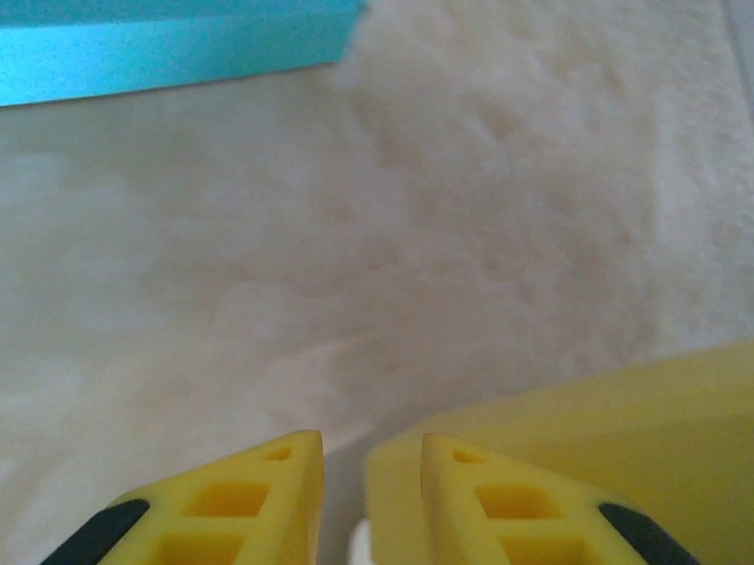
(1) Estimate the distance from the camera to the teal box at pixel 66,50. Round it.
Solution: 0.13 m
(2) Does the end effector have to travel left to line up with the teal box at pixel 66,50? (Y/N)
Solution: Y
